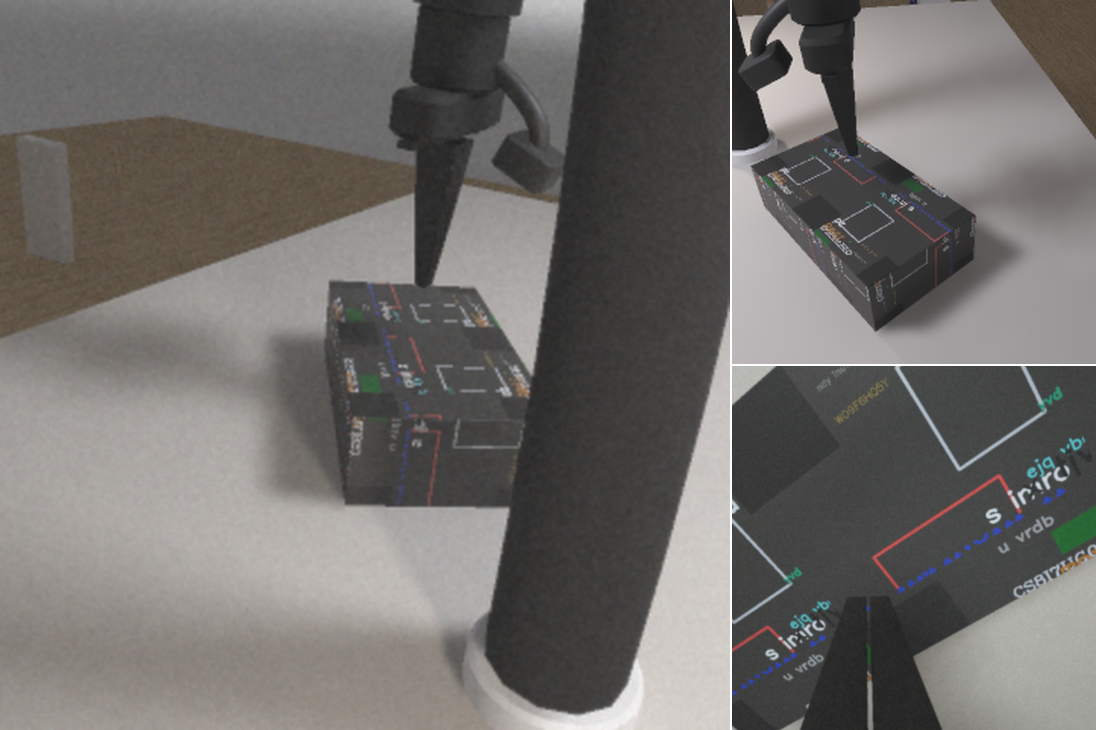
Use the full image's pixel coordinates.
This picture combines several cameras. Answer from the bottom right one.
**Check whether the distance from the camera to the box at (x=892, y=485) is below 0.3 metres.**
yes

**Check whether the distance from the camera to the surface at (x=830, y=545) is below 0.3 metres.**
yes

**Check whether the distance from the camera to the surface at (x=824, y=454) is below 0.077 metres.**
no

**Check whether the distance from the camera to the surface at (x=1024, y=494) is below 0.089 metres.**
no

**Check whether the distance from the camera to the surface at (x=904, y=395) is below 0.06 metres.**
no

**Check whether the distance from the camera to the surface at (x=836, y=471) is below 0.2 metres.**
yes

